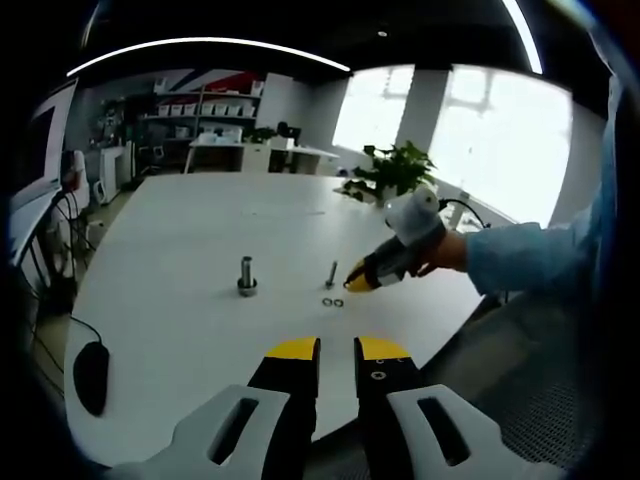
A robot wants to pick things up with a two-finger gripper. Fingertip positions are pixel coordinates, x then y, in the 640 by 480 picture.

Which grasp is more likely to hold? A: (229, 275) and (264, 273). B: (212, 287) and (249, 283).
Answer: A

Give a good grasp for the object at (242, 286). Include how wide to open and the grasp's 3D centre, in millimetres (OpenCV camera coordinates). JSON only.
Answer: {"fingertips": [[234, 274], [258, 274]], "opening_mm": 41, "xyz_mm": [-143, 52, 324]}

